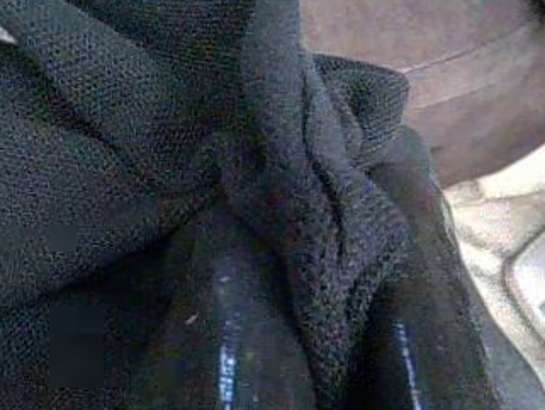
In this image, the depth of the surface at (537, 109) is roughly 25.4 inches.
Measured in 3D, the distance from the surface at (443, 125) to the surface at (335, 271) is 21.6 inches.
Measured point to point, the surface at (58, 240) and the surface at (282, 7) are 1.7 inches apart.
Seen from the camera, the surface at (443, 125) lies at a depth of 23.1 inches.
The camera sees the surface at (58, 240) at a depth of 3.7 inches.
